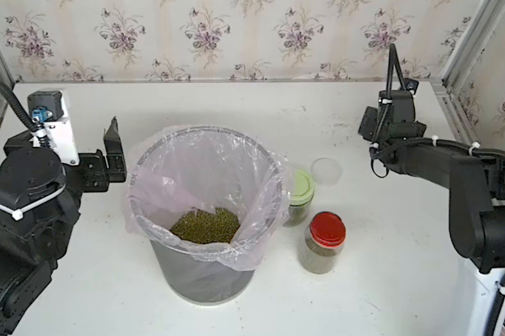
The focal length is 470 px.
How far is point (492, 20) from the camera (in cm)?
110.2
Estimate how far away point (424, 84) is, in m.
1.260
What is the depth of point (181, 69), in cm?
124.6
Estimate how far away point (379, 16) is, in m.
1.146
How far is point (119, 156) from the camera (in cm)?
58.0
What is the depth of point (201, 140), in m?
0.784
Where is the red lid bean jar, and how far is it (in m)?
(326, 228), 0.826 m
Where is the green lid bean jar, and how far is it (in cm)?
(304, 186), 91.3 cm
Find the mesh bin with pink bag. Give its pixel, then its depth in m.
(220, 212), 0.943 m
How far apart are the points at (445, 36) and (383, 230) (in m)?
0.547
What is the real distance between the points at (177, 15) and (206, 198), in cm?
46.5
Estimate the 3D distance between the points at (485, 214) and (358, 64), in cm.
73.7
